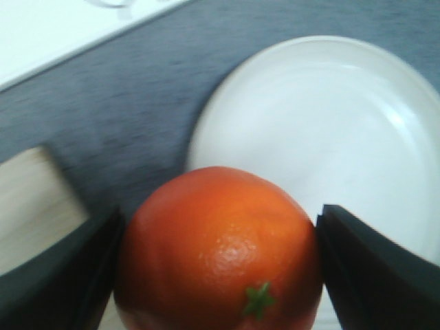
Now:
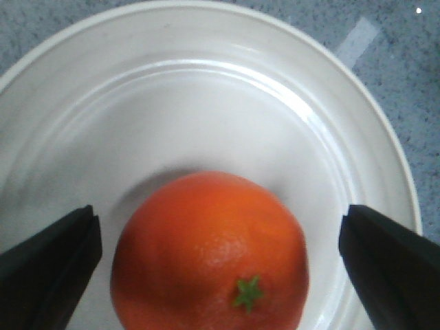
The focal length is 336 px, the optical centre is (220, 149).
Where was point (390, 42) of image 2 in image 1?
out of view
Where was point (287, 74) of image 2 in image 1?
[389, 94]
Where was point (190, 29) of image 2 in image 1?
[335, 56]
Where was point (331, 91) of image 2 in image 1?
[418, 110]
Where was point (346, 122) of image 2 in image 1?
[425, 133]
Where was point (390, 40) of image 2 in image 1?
out of view
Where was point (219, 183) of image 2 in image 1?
moved
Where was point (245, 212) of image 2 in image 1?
moved
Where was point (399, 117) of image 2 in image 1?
out of view
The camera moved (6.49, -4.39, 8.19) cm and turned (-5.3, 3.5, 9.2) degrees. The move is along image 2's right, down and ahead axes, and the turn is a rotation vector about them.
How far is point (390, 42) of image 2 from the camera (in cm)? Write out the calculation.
Same point in image 1: out of view, so can't triangulate
Estimated depth ≈ 21.1 cm
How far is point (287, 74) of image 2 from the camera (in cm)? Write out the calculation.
Same point in image 1: (389, 94)
Lens distortion: small
Corrected for the turn = (389, 94) rotated by (5.3, -3.5, -9.2) degrees = (354, 39)
Parallax in x = 354 − 287 = 67 px
Pixels from centre = 354 − 220 = 134 px
Depth = (focal length × move right − pixels from centre × move ahead) / parallax = (336 × 6.49 − 134 × 8.19) / 67 = (2180.64 − 1097.46) / 67 = 1083.18 / 67 = 16.2 cm
